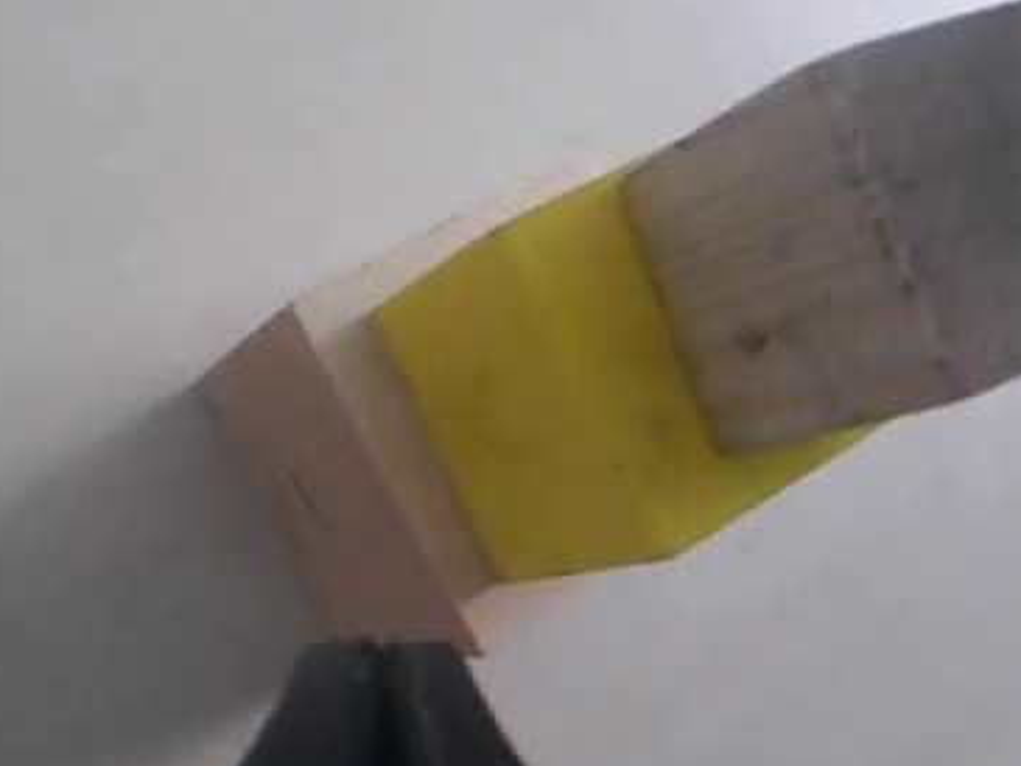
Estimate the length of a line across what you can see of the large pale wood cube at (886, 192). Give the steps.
Physical size ≈ 4.6 cm
Edge pixels: (835, 57), (963, 395)
Size in the image = √((963 - 835)² + (395 - 57)²) = 361 px
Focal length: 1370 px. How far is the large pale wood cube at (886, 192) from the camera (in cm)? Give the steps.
Distance = focal length × physical size / size in the image = 1370 × 4.6 / 361 = 17.5 cm
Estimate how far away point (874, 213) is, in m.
0.177
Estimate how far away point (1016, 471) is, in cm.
41.6
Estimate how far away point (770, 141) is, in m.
0.186
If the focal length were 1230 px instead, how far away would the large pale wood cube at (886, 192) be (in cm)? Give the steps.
Distance = focal length × physical size / size in the image = 1230 × 4.6 / 361 = 15.7 cm
